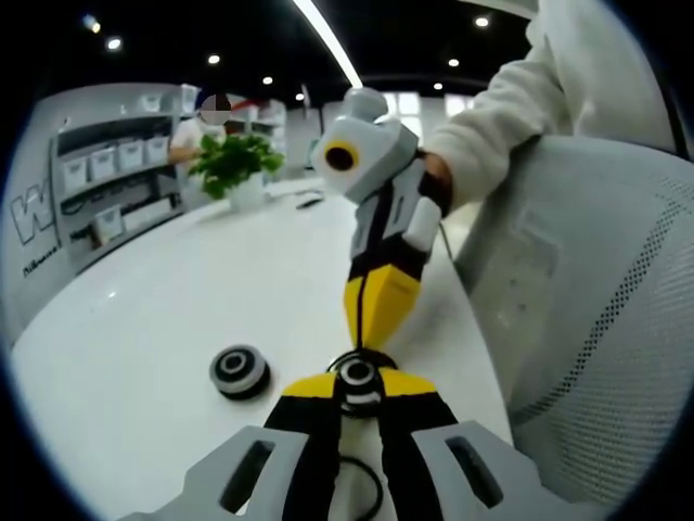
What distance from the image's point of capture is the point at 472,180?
0.198 m

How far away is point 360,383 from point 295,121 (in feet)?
18.375

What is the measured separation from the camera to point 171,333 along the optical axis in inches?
7.07

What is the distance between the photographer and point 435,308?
20.4 cm

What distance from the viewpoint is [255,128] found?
3157mm

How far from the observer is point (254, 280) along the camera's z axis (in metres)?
0.274

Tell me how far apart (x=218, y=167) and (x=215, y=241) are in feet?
1.161

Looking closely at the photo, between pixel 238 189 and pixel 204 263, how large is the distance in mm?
473

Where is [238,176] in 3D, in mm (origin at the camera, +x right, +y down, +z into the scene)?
(-386, -304, 660)

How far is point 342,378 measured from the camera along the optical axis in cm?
12.2

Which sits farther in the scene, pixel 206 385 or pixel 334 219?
pixel 334 219

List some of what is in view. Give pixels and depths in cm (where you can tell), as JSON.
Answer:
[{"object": "wheel", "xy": [358, 376], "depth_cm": 12.7}, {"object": "thin black rubber ring", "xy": [384, 359]}]

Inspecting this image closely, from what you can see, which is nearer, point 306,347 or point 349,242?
point 306,347

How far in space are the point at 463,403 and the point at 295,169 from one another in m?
5.008

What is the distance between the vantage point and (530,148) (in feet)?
0.603

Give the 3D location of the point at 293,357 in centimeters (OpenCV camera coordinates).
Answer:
(-4.5, 6.9, 16.1)

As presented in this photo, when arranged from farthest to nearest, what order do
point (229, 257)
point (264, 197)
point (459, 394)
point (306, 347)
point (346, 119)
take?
point (264, 197)
point (229, 257)
point (306, 347)
point (346, 119)
point (459, 394)

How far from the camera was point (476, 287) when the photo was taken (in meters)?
0.250
